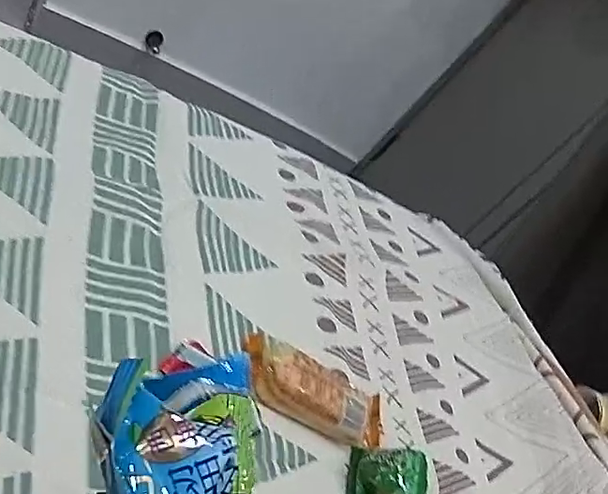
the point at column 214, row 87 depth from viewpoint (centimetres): 164
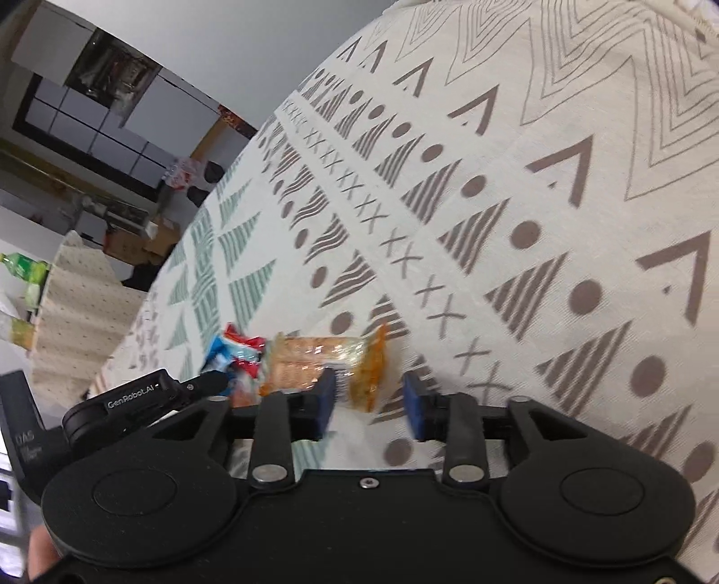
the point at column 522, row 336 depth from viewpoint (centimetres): 14
